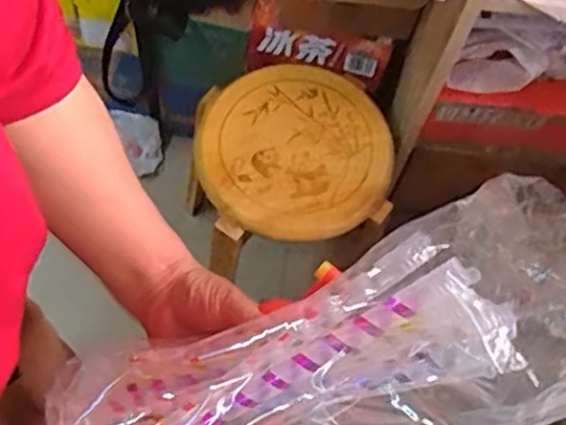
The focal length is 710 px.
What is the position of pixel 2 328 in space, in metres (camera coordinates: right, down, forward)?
(-0.149, 0.061, 0.360)

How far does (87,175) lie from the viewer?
47.4 cm

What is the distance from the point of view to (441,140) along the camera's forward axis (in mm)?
1129

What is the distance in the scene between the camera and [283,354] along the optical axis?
371 mm

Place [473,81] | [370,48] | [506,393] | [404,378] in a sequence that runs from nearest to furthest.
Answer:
[506,393]
[404,378]
[473,81]
[370,48]

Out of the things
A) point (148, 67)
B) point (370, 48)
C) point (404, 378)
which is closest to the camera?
point (404, 378)

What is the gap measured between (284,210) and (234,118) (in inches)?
6.45

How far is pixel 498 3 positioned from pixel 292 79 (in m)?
0.343

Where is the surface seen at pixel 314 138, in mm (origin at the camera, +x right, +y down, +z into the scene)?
(43, -105, 1047)

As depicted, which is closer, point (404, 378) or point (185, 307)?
point (404, 378)

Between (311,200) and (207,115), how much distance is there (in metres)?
0.206

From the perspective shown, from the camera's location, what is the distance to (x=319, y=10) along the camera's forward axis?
112.9cm

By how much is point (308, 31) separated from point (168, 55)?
301mm

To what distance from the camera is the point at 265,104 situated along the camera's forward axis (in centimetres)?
107.6

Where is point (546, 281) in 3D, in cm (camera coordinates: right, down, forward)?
(11.0, 3.0, 30.8)

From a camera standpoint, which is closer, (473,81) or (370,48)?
(473,81)

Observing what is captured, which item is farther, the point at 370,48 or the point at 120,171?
the point at 370,48

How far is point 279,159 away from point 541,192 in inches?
27.18

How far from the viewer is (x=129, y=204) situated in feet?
1.599

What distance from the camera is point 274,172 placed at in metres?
1.018

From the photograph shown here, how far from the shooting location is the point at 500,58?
3.132 ft

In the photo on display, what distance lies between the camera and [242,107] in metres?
1.067

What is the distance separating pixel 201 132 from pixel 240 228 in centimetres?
15.6
